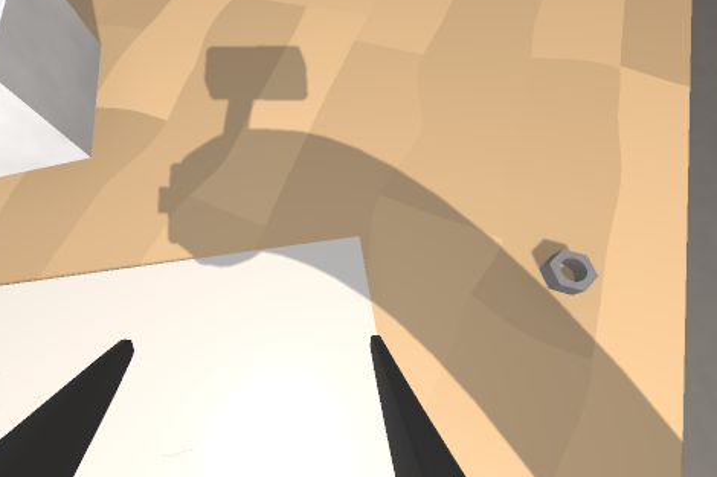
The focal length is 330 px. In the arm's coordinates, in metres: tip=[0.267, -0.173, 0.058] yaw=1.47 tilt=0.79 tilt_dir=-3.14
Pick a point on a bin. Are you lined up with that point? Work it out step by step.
Bin: at (14, 75)
Spot straight below the gripper: (299, 355)
Error right in the picture ≈ -0.149 m
Error up in the picture ≈ 0.145 m
Picture right, in the arm's axes = (cos(yaw), sin(yaw)) = (cos(1.47), sin(1.47)) = (0.101, 0.995)
Picture up, in the arm's axes = (-sin(yaw), cos(yaw)) = (-0.995, 0.101)
Move = error right * picture right + error up * picture up = -0.149 * (0.101, 0.995) + 0.145 * (-0.995, 0.101) = (-0.159, -0.134) m
Goal = tip + move = (0.267, -0.173) + (-0.159, -0.134) = (0.108, -0.307) m
Length of the move = sqrt((-0.159)^2 + (-0.134)^2) = 0.208 m
Lined up (within 0.02 m)? 0.208 >= 0.02, so no
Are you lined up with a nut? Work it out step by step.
Nut: at (577, 268)
Spot straight below the gripper: (299, 355)
Error right in the picture ≈ 0.144 m
Error up in the picture ≈ 0.039 m
Picture right, in the arm's axes = (cos(yaw), sin(yaw)) = (cos(1.47), sin(1.47)) = (0.101, 0.995)
Picture up, in the arm's axes = (-sin(yaw), cos(yaw)) = (-0.995, 0.101)
Move = error right * picture right + error up * picture up = 0.144 * (0.101, 0.995) + 0.039 * (-0.995, 0.101) = (-0.024, 0.147) m
Goal = tip + move = (0.267, -0.173) + (-0.024, 0.147) = (0.243, -0.026) m
Length of the move = sqrt((-0.024)^2 + 0.147^2) = 0.149 m
Lined up (within 0.02 m)? 0.149 >= 0.02, so no
